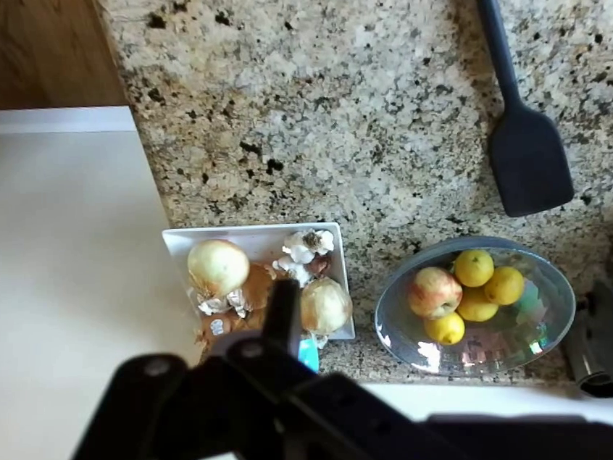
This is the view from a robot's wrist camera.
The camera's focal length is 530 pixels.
Any idea how wide the bowl at 506,340 is, in mm? Reply in plain English.
=> The bowl at 506,340: about 289 millimetres.
Measure the straight-line distance from the black spatula at 529,164 to the bowl at 506,340. (in mm) Reply in plain English.
=> Close to 284 millimetres.
The black spatula at 529,164 vs the bowl at 506,340, which is nearer the lens? Reply in plain English.
=> Looks like the black spatula.
